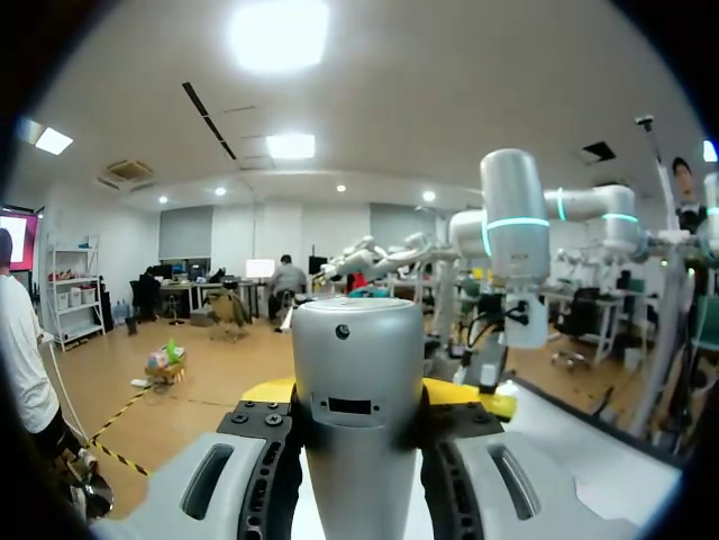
Guess how far the surface at x=187, y=352 is from the lens. Round it.
approximately 230cm
How far from the camera would you say the surface at x=352, y=200 is? Round it.
approximately 486cm
Depth to the silver cylindrical probe at x=357, y=384, please. Round it.
approximately 7cm
depth of the surface at x=344, y=482
Round it.
approximately 7cm
Is the surface at x=355, y=203 nearer the camera than the surface at x=317, y=372, or is it the reverse?
the surface at x=317, y=372
Could you estimate how far the surface at x=354, y=367 is from the camera? Round it.
approximately 7cm
What distance is the surface at x=331, y=414 from the camera at? Round it.
approximately 7cm
